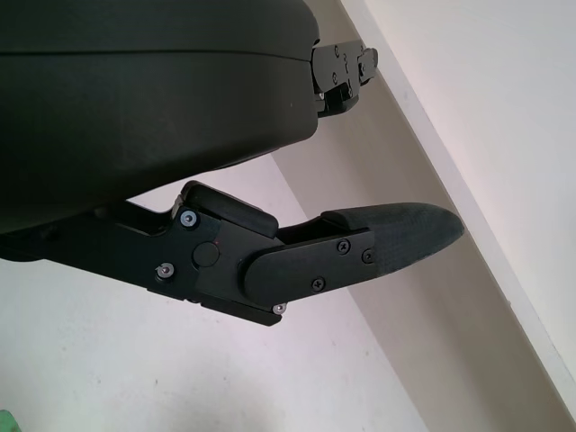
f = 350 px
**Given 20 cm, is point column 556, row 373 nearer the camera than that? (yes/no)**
no

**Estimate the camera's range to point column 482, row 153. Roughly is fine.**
49 cm

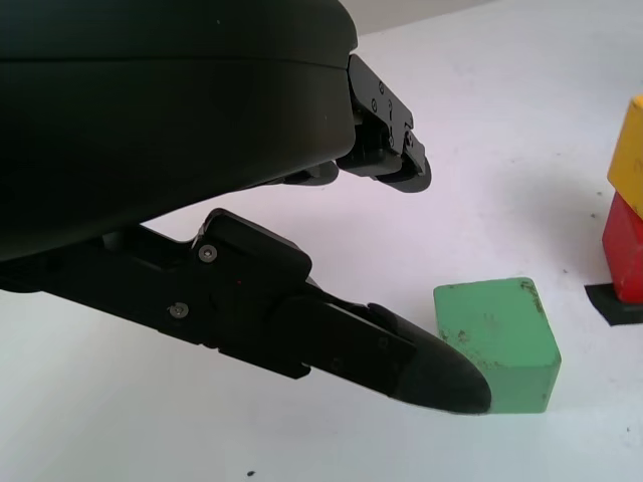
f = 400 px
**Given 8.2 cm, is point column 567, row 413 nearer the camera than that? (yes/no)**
no

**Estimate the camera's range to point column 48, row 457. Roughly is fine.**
25 cm

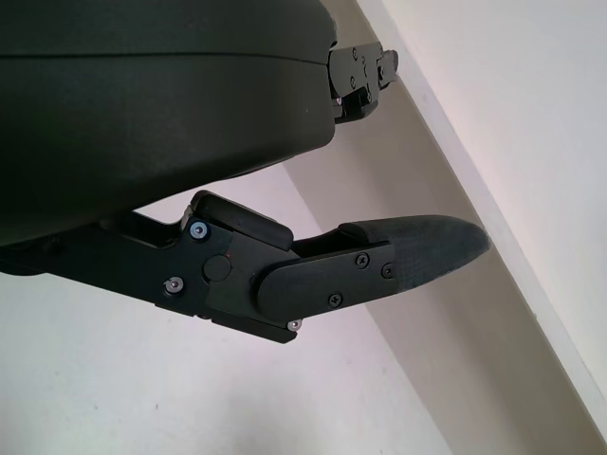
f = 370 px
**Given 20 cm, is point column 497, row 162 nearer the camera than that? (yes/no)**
no

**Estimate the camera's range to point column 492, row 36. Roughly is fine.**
45 cm

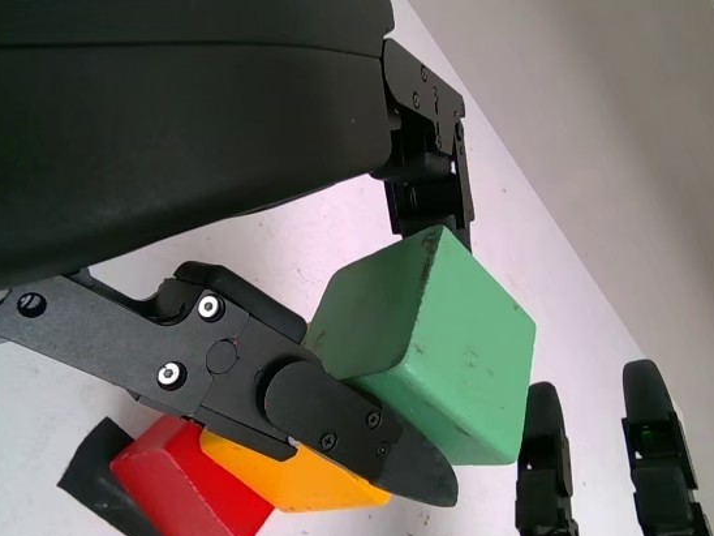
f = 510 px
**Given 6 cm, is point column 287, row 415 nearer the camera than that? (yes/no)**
no

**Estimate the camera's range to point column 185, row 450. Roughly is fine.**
16 cm

